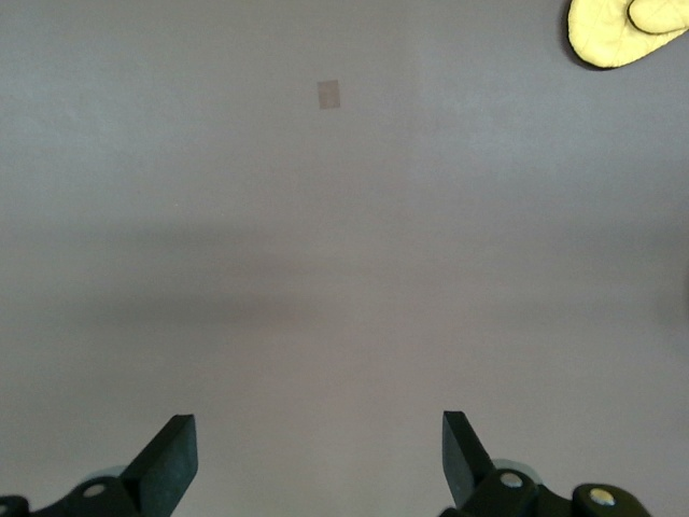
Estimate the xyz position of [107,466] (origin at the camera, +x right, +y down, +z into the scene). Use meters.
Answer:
(-0.340, 0.288, 0.583)

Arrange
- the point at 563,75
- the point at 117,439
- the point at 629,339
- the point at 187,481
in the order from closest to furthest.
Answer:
1. the point at 187,481
2. the point at 563,75
3. the point at 629,339
4. the point at 117,439

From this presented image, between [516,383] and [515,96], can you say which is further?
[516,383]

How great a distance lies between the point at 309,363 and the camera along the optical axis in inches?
21.47

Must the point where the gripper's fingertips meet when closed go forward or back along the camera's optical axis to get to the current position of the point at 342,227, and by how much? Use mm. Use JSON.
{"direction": "forward", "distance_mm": 340}

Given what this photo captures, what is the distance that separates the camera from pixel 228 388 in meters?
0.554

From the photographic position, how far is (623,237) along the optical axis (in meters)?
0.506

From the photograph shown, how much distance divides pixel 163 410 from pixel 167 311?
0.144 metres

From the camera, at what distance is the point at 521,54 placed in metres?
0.461

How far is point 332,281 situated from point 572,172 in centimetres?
31.4

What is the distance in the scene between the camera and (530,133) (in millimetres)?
479

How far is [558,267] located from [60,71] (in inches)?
24.69

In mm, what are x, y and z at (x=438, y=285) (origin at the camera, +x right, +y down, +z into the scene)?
(113, 28, 521)

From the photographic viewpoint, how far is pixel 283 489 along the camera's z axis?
59.1cm

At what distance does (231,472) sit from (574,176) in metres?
0.594

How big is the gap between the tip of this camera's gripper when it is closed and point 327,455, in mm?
461

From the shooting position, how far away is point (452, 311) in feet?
1.733

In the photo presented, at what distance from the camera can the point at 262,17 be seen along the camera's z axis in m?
0.454

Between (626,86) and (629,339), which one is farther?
(629,339)

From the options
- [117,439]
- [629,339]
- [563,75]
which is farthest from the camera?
[117,439]

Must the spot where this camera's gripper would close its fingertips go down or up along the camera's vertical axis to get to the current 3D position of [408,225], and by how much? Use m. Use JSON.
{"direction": "up", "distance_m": 0.108}

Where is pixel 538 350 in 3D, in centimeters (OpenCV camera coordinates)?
(24.8, 11.4, 54.0)

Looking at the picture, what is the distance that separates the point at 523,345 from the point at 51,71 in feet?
2.139

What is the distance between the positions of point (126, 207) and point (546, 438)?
62.6 cm

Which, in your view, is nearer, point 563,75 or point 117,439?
point 563,75

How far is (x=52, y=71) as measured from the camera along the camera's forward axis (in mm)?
466

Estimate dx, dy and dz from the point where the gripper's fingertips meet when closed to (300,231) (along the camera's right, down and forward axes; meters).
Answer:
(-0.046, -0.101, 0.341)
